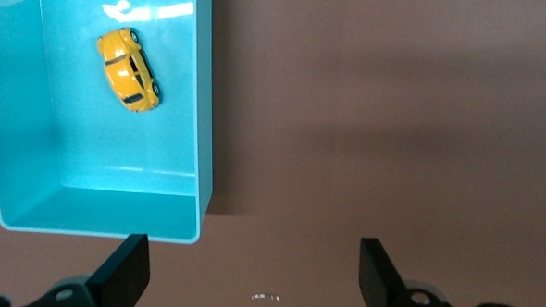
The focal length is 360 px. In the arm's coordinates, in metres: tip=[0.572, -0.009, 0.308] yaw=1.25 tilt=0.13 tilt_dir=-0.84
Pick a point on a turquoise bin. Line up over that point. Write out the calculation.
Turquoise bin: pixel (82, 165)
Going straight down, the gripper lands at: (285, 122)
Gap right in the picture: about -0.288 m
Gap up in the picture: about -0.061 m
Picture right, in the arm's axes = (cos(yaw), sin(yaw)) = (cos(1.25), sin(1.25)) = (0.315, 0.949)
Picture up, in the arm's axes = (-sin(yaw), cos(yaw)) = (-0.949, 0.315)
Move = gap right * picture right + gap up * picture up = -0.288 * (0.315, 0.949) + (-0.061) * (-0.949, 0.315) = (-0.033, -0.293) m
Goal = tip + move = (0.572, -0.009) + (-0.033, -0.293) = (0.539, -0.302) m
Distance to move = sqrt((-0.033)^2 + (-0.293)^2) = 0.295 m
Lined up to begin with (within 0.02 m)? 0.295 >= 0.02, so no
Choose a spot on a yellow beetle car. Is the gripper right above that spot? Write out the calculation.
Yellow beetle car: pixel (128, 71)
Going straight down, the gripper lands at: (285, 122)
Gap right in the picture: about -0.187 m
Gap up in the picture: about 0.072 m
Picture right, in the arm's axes = (cos(yaw), sin(yaw)) = (cos(1.25), sin(1.25)) = (0.315, 0.949)
Picture up, in the arm's axes = (-sin(yaw), cos(yaw)) = (-0.949, 0.315)
Move = gap right * picture right + gap up * picture up = -0.187 * (0.315, 0.949) + 0.072 * (-0.949, 0.315) = (-0.127, -0.155) m
Goal = tip + move = (0.572, -0.009) + (-0.127, -0.155) = (0.445, -0.164) m
Distance to move = sqrt((-0.127)^2 + (-0.155)^2) = 0.200 m
Lined up (within 0.02 m)? 0.200 >= 0.02, so no
